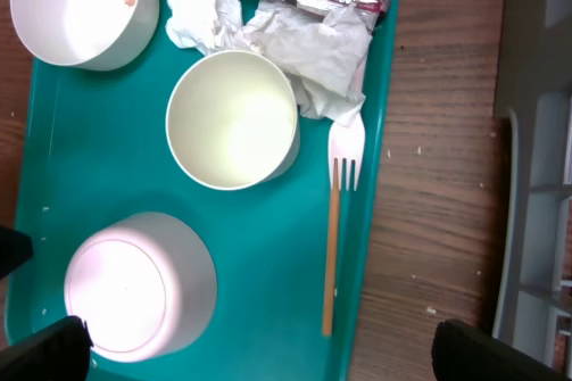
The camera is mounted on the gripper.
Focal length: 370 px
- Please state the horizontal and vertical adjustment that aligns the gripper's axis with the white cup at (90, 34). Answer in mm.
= left 151, up 72
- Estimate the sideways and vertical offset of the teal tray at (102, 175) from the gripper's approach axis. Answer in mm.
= left 140, down 41
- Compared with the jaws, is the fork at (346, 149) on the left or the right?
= right
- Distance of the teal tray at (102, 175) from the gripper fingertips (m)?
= 0.272
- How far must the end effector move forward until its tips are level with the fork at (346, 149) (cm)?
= 17.8
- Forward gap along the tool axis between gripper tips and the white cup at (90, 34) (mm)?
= 280
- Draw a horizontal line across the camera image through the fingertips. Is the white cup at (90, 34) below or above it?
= above
